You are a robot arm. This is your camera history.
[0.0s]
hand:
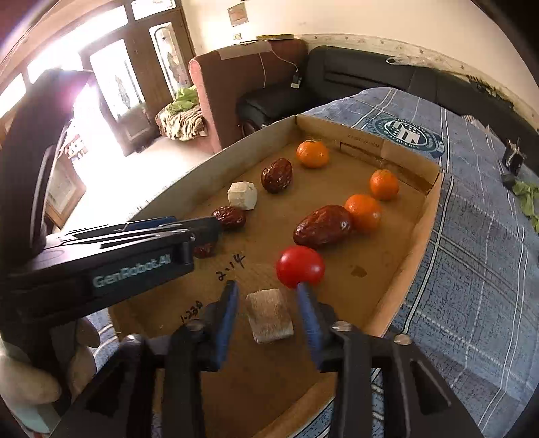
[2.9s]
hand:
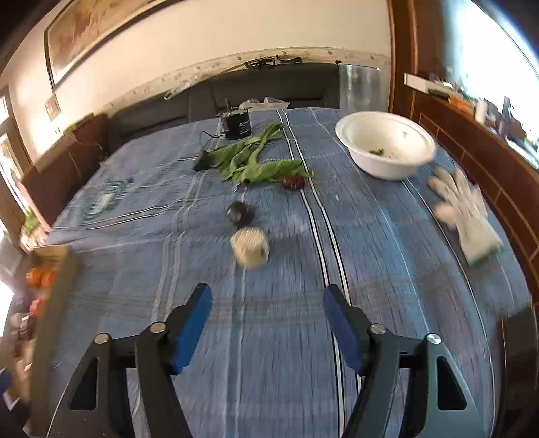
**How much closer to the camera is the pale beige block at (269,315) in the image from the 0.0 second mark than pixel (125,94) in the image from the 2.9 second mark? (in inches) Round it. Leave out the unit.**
39

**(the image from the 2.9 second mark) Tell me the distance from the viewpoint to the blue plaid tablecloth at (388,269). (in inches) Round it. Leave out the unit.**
6

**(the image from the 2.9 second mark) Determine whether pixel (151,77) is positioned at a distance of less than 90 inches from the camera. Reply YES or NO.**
YES

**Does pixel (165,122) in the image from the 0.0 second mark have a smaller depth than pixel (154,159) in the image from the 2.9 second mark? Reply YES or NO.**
NO

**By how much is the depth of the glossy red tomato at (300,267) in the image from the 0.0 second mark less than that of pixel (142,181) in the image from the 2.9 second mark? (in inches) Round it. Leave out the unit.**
8

